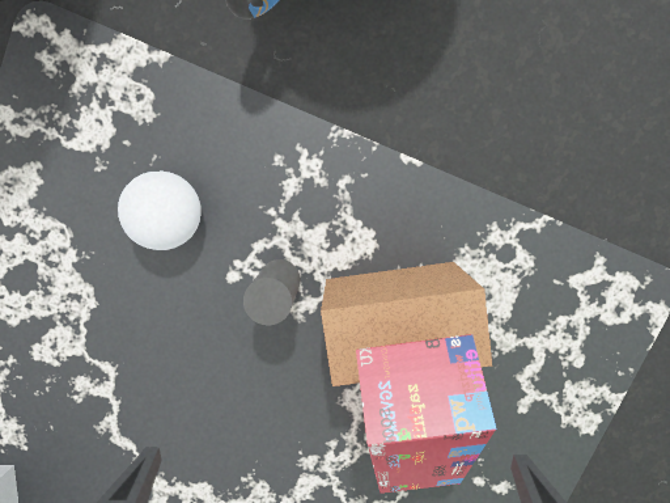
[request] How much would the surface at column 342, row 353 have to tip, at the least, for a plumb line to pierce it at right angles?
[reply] about 0 degrees
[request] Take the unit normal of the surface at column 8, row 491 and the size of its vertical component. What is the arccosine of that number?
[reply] about 90 degrees
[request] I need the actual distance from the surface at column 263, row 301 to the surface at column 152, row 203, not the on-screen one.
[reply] about 70 mm
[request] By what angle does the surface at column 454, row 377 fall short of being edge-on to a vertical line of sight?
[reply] about 49 degrees
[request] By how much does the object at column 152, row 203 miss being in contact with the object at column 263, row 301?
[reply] about 39 mm
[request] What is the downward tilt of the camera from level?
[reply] about 81 degrees
